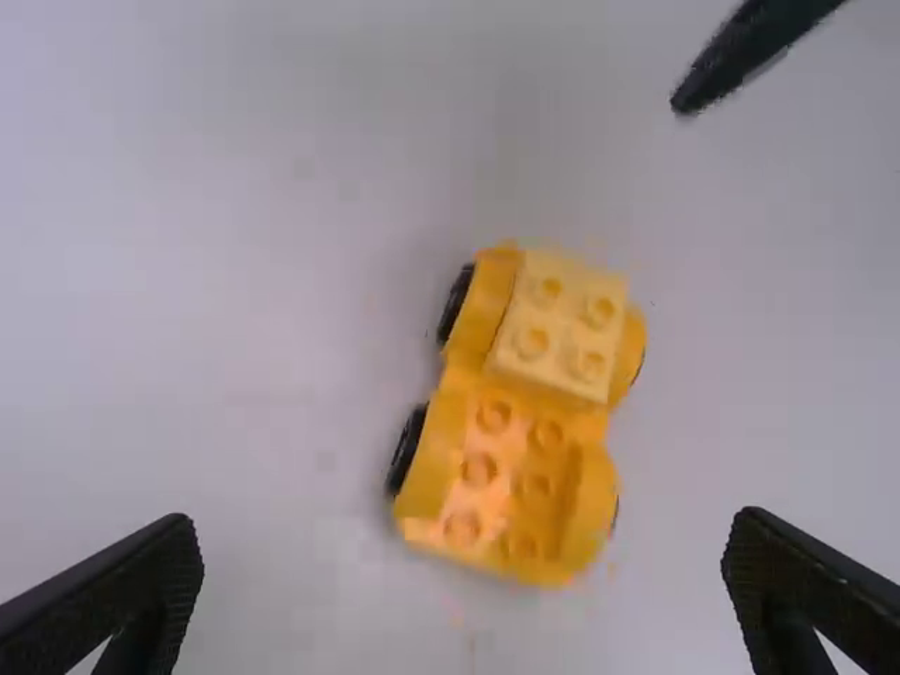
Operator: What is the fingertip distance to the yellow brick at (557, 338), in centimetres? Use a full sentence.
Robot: Measured from the fingertips, the yellow brick at (557, 338) is 6.8 cm away.
